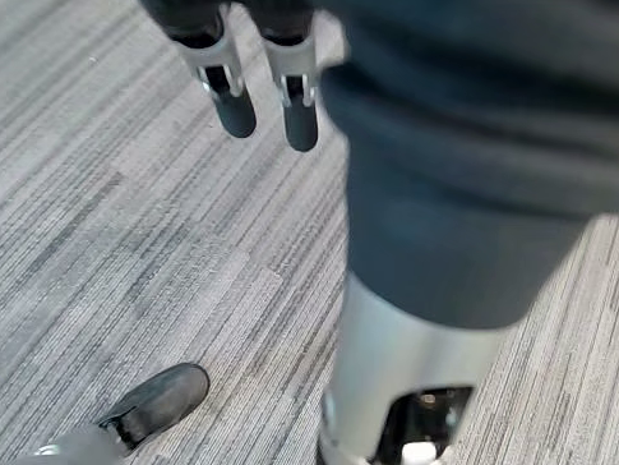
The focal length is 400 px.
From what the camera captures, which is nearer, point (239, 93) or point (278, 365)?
point (239, 93)

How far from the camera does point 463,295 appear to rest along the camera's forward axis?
96 mm

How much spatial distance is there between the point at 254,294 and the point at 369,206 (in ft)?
1.84

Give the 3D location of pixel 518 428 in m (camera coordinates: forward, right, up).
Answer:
(0.686, 0.385, -0.361)

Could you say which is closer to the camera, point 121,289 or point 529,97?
point 529,97

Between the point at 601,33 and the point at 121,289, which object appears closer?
the point at 601,33

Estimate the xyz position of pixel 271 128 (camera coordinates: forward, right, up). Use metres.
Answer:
(0.713, -0.064, 0.178)

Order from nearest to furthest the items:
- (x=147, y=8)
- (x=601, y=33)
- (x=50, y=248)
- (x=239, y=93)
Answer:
(x=601, y=33) < (x=147, y=8) < (x=239, y=93) < (x=50, y=248)

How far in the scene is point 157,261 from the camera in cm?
60.9

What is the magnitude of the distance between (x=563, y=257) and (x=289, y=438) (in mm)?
569

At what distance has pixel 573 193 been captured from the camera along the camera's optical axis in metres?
0.09

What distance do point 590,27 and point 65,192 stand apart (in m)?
0.66

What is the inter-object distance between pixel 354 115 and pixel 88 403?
0.59 meters

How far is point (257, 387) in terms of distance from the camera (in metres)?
0.59

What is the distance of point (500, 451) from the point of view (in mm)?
665

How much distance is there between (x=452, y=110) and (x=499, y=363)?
74.7cm

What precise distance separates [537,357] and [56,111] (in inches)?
36.25

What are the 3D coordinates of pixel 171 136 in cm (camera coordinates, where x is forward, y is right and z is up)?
(66.5, -21.5, 15.0)

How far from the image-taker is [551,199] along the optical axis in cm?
9.5

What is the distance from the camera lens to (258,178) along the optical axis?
68.1 centimetres

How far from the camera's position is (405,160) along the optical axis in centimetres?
10.0

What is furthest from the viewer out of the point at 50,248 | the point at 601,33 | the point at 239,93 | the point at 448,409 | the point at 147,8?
the point at 50,248

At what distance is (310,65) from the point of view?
15.5 cm
